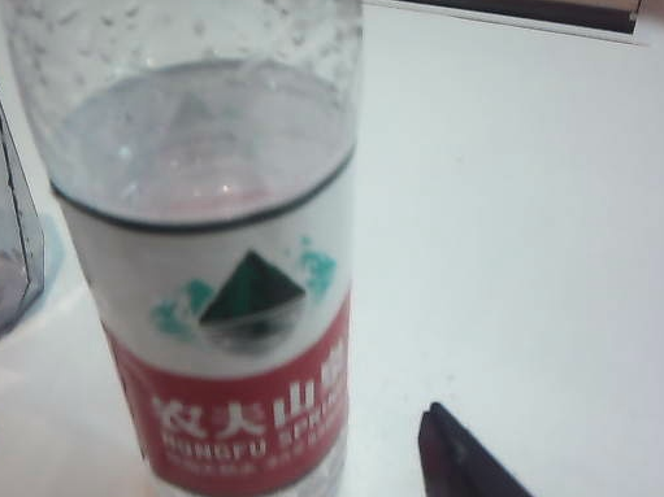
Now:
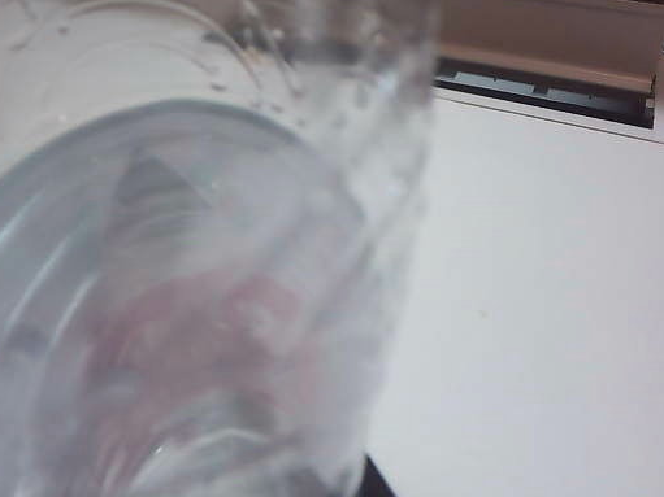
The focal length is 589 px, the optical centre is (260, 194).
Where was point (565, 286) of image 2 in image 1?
[536, 142]
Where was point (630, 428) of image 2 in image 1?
[580, 230]
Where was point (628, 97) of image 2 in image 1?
[616, 14]
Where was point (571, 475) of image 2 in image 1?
[524, 258]
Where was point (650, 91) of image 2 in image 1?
[636, 9]
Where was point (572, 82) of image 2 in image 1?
[562, 3]
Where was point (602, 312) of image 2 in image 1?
[566, 158]
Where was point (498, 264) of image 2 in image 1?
[478, 129]
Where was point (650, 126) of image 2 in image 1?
[630, 32]
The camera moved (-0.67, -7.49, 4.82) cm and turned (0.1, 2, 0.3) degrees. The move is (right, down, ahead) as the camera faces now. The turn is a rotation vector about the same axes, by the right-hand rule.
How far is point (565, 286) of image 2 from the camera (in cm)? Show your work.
In image 1: (536, 142)
Lens distortion: small
Without the rotation = (536, 142) rotated by (-0.1, -2, -0.3) degrees = (511, 142)
Shift in y = 142 - 286 = -144 px
Pixels from centre = 142 - 194 = -52 px
Depth = (focal length * move down - pixels from centre * move ahead) / shift = (589 * (-7.49) - (-52) * 4.82) / (-144) = (-4411.61 - (-250.64)) / (-144) = -4160.97 / (-144) = 28.9 cm
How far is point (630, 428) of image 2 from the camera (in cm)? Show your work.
In image 1: (580, 230)
Lens distortion: small
Without the rotation = (580, 230) rotated by (-0.1, -2, -0.3) degrees = (554, 229)
Shift in y = 229 - 428 = -199 px
Pixels from centre = 229 - 194 = 35 px
Depth = (focal length * move down - pixels from centre * move ahead) / shift = (589 * (-7.49) - 35 * 4.82) / (-199) = (-4411.61 - 168.7) / (-199) = -4580.31 / (-199) = 23.0 cm
